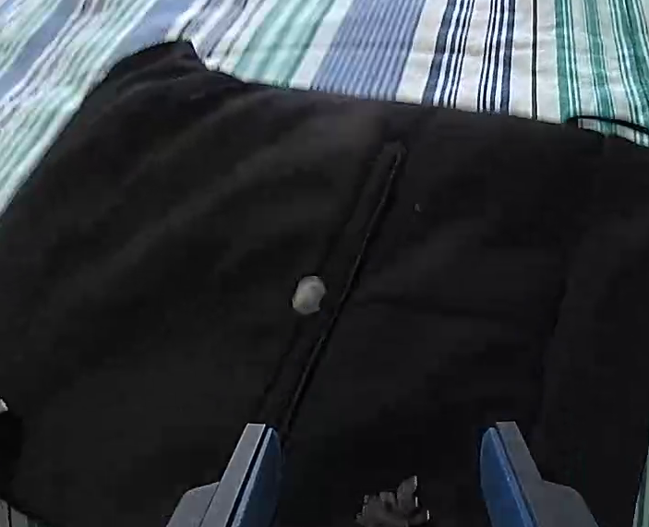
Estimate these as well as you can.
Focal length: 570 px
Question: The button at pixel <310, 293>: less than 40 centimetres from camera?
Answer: yes

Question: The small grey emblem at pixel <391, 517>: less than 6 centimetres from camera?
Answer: no

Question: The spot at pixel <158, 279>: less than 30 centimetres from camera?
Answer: yes

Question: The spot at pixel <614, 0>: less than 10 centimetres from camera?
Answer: no

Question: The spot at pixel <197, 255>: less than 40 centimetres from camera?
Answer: yes

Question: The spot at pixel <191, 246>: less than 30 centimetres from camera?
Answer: yes

